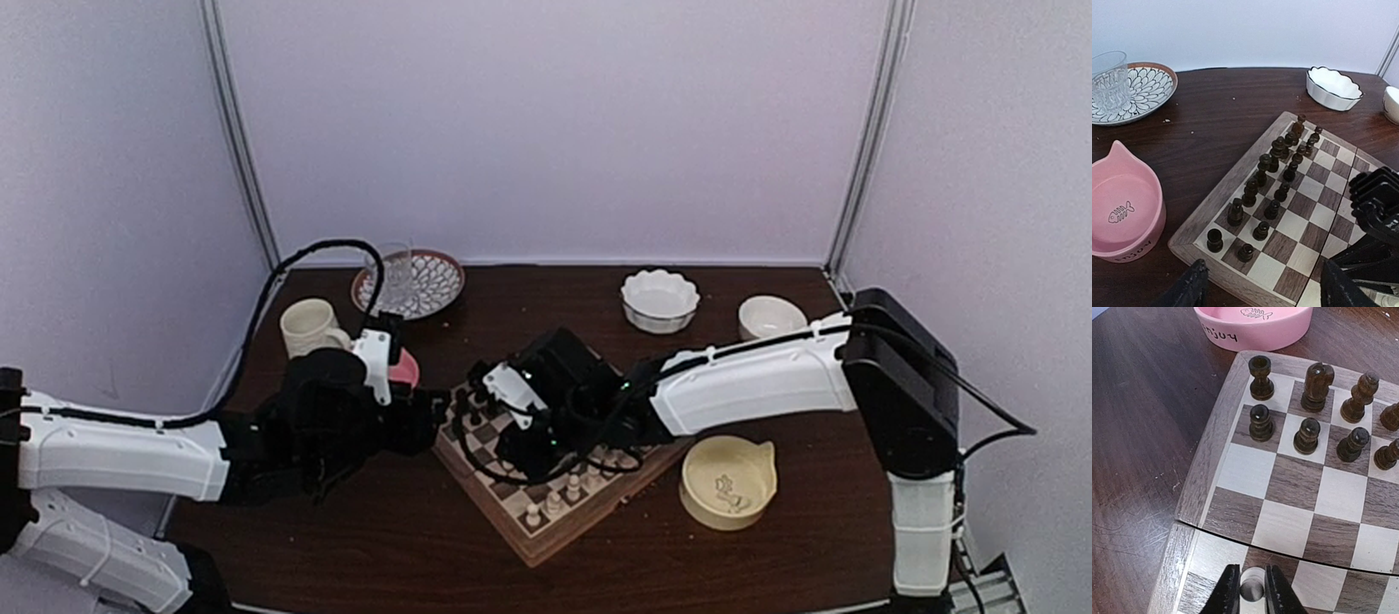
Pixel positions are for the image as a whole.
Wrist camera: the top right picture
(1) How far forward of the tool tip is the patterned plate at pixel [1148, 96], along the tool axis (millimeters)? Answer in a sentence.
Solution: The patterned plate at pixel [1148, 96] lies ahead of the gripper tips, along the gripper axis, by 314 millimeters.
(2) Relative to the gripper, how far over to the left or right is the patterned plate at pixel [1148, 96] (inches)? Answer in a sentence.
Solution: The lateral shift required before the jaws line up with the patterned plate at pixel [1148, 96] is 8.8 inches left.
